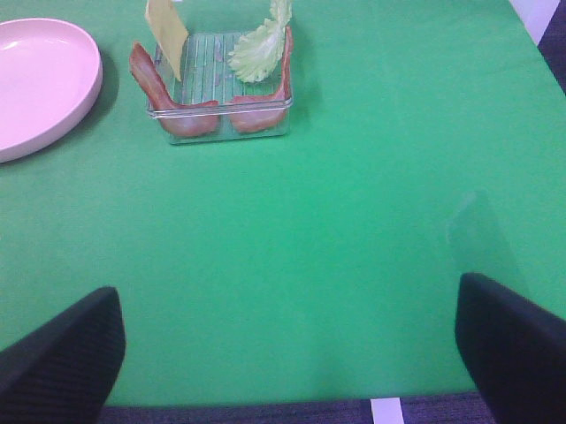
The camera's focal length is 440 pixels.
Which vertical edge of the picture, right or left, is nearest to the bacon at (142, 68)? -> left
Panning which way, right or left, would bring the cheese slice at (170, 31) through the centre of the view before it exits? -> left
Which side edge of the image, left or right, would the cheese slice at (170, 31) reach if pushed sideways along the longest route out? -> right
